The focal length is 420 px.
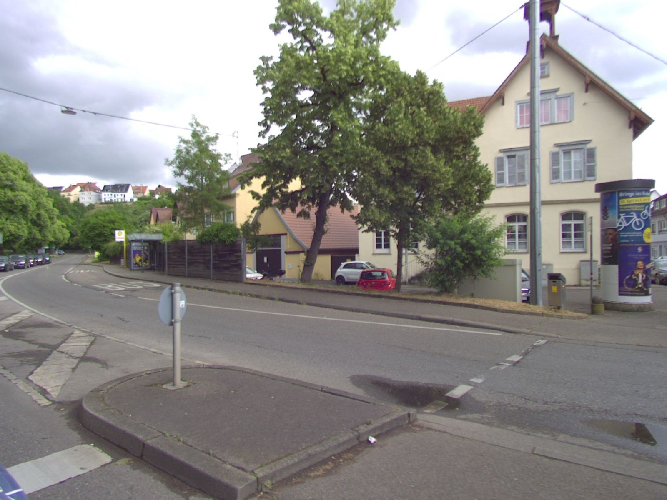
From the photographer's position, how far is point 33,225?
212 ft

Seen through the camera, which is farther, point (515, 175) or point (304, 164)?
point (515, 175)

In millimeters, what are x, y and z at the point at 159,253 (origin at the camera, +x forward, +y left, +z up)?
(30980, 13254, -293)

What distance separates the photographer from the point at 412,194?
12522 millimetres

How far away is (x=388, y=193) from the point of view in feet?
40.7

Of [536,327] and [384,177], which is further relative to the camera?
[384,177]

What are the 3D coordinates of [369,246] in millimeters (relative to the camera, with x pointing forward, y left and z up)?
(29951, -2532, 254)

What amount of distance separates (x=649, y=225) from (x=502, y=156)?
11333mm

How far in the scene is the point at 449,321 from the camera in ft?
30.3

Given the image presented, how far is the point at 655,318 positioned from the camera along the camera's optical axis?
11907 millimetres

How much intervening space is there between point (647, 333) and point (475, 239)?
168 inches

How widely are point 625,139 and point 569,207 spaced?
411 centimetres

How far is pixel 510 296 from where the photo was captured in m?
13.1

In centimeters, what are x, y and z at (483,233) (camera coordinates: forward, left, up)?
(1212, -427, 47)

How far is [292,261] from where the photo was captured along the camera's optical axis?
32940 millimetres

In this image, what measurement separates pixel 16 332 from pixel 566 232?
24454mm

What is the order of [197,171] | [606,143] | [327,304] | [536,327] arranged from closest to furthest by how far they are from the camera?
[536,327]
[327,304]
[197,171]
[606,143]

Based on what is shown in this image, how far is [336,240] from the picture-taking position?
36.0 meters

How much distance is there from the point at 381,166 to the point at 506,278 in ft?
17.1

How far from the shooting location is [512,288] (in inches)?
513

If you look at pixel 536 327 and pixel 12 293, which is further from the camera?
pixel 12 293

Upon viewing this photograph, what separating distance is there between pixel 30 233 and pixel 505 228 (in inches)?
2896

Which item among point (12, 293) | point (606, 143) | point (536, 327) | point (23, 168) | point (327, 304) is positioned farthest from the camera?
point (23, 168)
